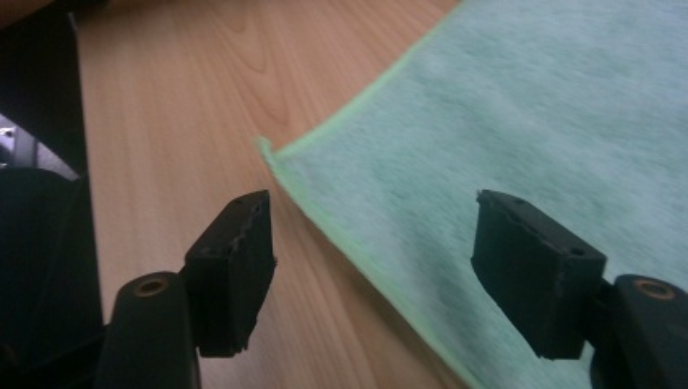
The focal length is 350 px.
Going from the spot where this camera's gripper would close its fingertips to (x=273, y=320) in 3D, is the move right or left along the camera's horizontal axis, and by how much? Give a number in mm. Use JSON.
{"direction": "left", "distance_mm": 35}

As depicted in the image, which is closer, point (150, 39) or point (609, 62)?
point (609, 62)

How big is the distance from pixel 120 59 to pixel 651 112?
280mm

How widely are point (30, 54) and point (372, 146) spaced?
244 mm

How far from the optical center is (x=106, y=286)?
147 millimetres

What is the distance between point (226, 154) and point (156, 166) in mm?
36

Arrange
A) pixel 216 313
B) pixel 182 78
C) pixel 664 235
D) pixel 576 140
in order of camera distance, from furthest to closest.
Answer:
pixel 182 78, pixel 576 140, pixel 664 235, pixel 216 313

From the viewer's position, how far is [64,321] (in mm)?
161

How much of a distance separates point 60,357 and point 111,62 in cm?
16.6

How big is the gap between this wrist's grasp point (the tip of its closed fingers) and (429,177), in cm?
4.7

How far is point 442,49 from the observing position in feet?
0.595

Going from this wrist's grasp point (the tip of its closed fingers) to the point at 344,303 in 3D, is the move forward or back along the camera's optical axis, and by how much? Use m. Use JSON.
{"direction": "forward", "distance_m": 0.018}

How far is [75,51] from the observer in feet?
0.756

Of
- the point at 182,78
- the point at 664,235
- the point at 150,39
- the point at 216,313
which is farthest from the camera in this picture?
the point at 150,39

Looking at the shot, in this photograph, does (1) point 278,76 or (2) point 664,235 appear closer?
(2) point 664,235

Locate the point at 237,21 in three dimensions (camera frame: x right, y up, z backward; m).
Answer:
(-0.065, 0.106, -0.216)

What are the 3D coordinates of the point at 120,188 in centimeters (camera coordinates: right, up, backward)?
(-10.8, 0.3, -17.0)

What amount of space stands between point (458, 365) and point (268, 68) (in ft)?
0.548

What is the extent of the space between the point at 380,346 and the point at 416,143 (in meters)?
0.086

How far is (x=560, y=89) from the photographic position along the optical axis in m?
0.160

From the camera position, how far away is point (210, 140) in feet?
0.575

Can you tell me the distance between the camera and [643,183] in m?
0.136

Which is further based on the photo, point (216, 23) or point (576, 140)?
point (216, 23)

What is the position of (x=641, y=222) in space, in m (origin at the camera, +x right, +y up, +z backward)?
(0.110, -0.011, -0.129)

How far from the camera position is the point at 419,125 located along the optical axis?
16.2cm

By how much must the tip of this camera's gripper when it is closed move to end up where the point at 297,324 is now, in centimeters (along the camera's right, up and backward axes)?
(-2.6, -4.2, -1.7)

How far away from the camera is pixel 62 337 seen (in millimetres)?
159
